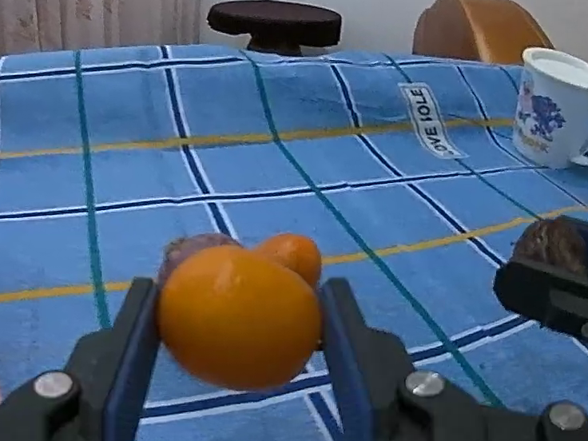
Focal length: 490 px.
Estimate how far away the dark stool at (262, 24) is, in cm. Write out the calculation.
Actual size ≈ 58.9 cm
Edge pixels: (207, 18), (339, 34)
Size in the image = sqrt((339 - 207)^2 + (34 - 18)^2) = 133 px
Distance from the camera = focal length * actual size / size in the image = 490 * 58.9 / 133 = 217.0 cm
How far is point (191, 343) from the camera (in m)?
0.103
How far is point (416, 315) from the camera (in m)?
0.234
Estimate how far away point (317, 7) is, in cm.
230.3
